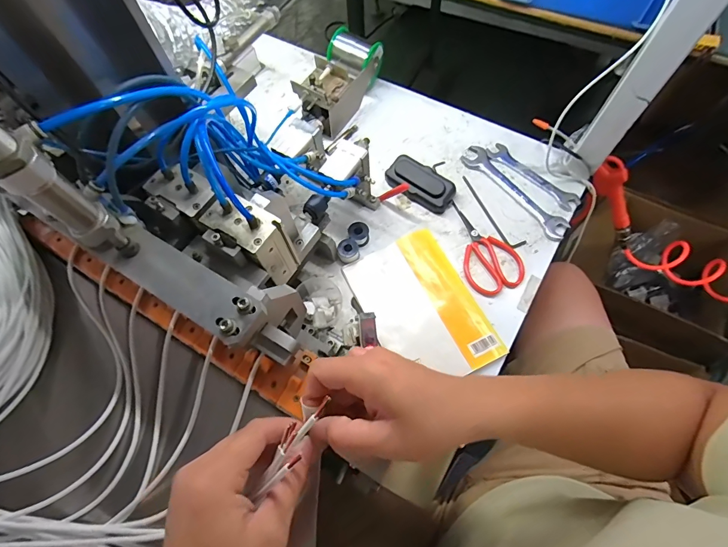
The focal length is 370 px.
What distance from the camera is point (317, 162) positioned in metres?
0.51

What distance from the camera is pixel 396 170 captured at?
1.846 ft

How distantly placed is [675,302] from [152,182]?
1.16m

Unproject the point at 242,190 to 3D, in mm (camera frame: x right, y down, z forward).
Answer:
(-153, -105, 470)

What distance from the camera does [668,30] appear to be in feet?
1.26

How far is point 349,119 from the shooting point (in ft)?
2.10

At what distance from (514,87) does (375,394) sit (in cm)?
148.9

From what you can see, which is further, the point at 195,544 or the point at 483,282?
the point at 483,282

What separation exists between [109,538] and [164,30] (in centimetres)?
62.8

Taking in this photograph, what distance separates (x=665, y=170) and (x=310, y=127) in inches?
46.36

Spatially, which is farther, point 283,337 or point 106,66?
point 106,66

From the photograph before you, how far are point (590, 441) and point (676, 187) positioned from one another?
1270 millimetres

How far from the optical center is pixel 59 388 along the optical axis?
38.9cm

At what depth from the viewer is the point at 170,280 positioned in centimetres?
30.2

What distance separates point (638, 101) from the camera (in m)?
0.44

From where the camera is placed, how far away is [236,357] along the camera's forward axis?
356 millimetres

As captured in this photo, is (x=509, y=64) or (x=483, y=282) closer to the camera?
(x=483, y=282)

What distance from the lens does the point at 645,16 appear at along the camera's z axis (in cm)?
47.9

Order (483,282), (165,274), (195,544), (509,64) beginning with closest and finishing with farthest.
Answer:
(195,544) → (165,274) → (483,282) → (509,64)

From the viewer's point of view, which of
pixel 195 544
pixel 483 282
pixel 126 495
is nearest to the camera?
pixel 195 544

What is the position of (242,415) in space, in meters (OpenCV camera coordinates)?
(-0.111, 0.131, 0.343)

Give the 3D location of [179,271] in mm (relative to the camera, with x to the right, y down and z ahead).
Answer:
(-152, -2, 306)

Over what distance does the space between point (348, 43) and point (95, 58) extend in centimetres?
37.4
